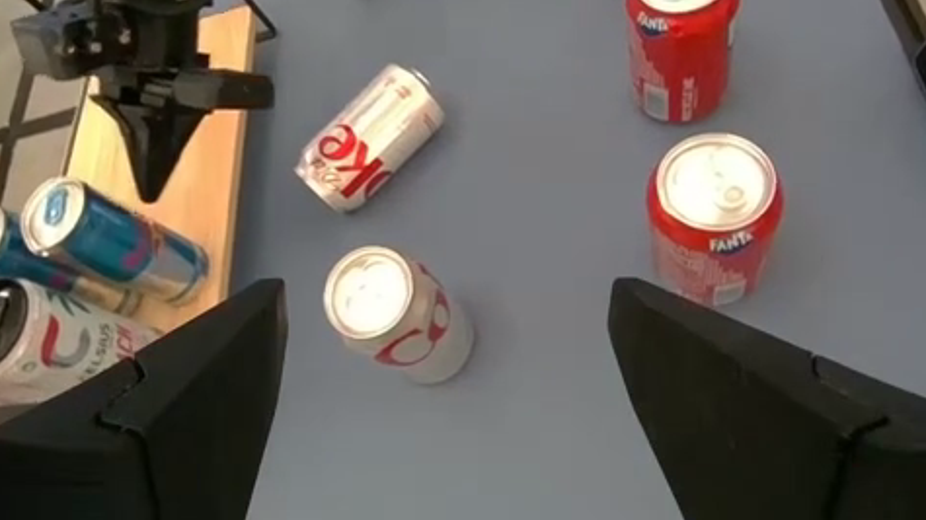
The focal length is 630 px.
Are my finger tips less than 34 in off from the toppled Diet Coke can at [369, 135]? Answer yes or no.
Yes.
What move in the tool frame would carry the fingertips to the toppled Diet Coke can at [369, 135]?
Left by 1.1 in, down by 2.5 in, forward by 14.5 in.
